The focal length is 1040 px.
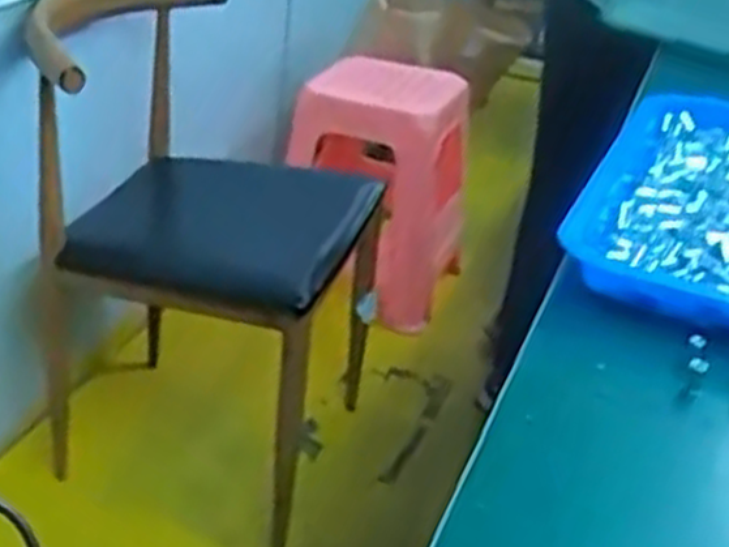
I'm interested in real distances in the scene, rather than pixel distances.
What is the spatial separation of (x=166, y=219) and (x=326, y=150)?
55.7cm

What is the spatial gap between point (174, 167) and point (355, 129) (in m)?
0.412

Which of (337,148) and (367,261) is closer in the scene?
(367,261)

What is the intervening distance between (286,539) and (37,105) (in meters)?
0.771

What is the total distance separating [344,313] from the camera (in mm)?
1918

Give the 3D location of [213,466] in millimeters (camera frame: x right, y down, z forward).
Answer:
(-261, 333, 1778)

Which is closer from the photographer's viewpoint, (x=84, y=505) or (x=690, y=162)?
(x=690, y=162)

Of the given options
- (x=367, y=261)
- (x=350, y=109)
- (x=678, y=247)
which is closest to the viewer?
(x=678, y=247)

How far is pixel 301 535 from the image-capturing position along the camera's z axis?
1.687 meters

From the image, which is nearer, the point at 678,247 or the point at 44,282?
the point at 678,247

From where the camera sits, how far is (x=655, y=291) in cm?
67.6

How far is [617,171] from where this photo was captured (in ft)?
2.868

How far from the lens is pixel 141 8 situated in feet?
5.793

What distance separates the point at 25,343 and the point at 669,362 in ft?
3.700

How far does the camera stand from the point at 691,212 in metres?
0.822

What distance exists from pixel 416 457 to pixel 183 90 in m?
1.270

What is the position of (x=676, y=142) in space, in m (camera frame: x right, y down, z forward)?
(0.260, -0.111, 0.936)

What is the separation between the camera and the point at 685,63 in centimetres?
135.5

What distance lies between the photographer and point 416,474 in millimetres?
1811

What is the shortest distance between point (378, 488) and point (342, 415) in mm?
188

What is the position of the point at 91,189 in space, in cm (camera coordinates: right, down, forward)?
(-50.7, -15.6, 188.9)

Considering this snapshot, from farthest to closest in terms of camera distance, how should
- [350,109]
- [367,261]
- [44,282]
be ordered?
[350,109], [367,261], [44,282]

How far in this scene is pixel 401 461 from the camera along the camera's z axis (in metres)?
1.857
